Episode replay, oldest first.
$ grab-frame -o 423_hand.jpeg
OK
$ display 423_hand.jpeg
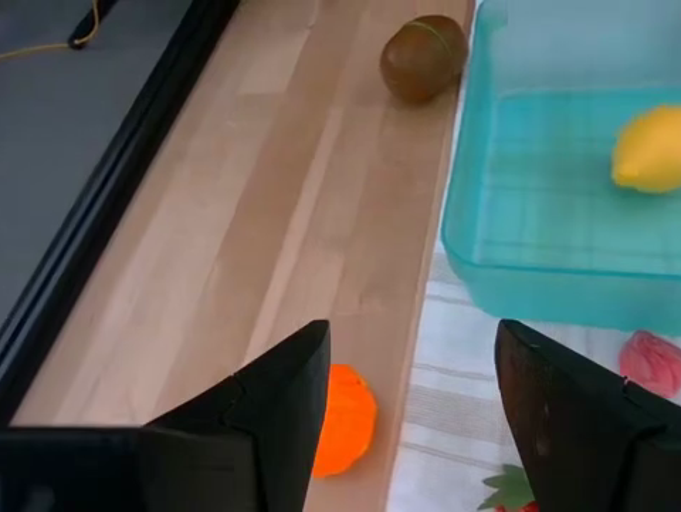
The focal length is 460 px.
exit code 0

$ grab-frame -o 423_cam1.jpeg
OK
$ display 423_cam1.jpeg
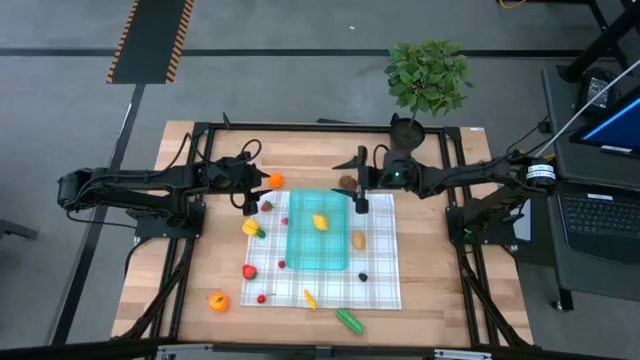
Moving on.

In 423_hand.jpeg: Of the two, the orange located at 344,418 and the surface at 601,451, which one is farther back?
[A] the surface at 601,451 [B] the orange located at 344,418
B
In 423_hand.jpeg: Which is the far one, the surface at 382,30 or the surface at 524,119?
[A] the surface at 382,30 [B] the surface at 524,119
A
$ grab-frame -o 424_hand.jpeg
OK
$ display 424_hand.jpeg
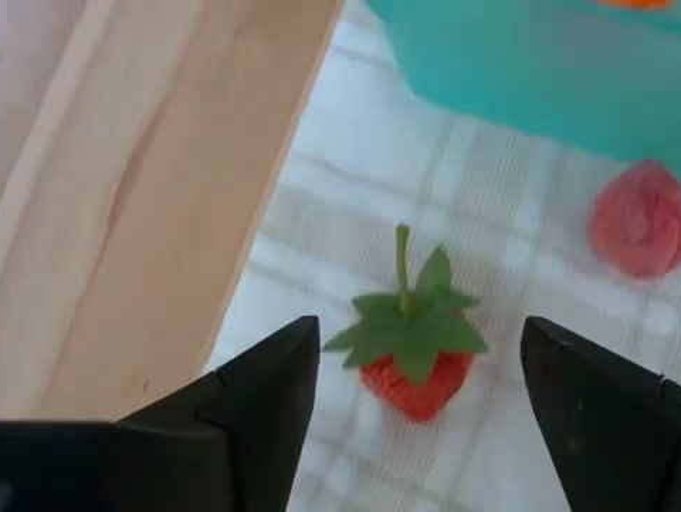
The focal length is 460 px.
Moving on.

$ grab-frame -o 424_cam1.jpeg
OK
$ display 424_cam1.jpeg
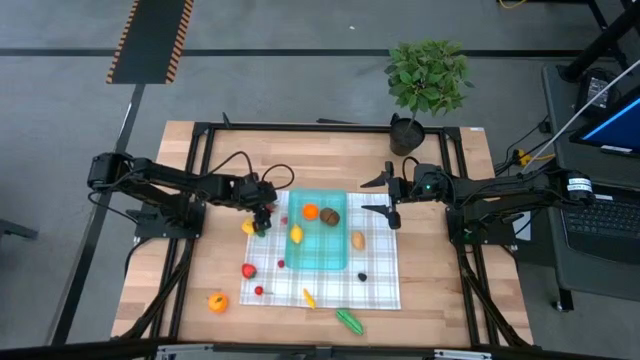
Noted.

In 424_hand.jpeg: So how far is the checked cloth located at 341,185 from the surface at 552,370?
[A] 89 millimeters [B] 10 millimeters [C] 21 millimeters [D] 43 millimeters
A
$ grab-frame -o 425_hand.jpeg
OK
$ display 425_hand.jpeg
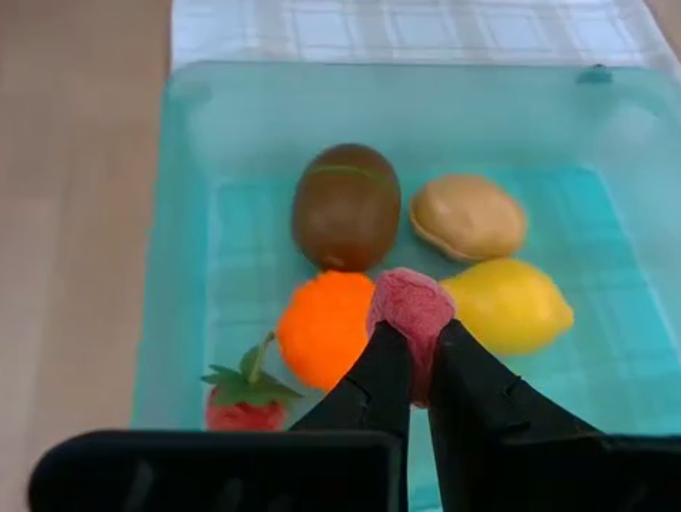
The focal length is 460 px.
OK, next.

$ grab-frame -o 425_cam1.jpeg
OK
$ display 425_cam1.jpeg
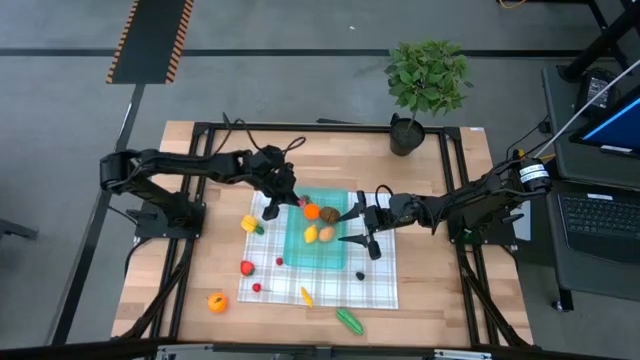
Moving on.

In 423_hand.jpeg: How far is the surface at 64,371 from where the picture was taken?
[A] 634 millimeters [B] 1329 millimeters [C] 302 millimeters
C
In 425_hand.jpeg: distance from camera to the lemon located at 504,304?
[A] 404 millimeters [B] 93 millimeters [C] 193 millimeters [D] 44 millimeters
C
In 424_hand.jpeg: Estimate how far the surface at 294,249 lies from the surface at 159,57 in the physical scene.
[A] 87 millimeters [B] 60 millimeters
A
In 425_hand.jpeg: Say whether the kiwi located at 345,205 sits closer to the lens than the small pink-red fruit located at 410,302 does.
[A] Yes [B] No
B
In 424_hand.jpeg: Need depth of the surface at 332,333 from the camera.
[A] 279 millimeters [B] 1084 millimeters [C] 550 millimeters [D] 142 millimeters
D
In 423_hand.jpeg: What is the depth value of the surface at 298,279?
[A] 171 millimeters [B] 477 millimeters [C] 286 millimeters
C
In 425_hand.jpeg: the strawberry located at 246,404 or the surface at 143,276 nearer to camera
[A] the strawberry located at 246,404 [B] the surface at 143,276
A
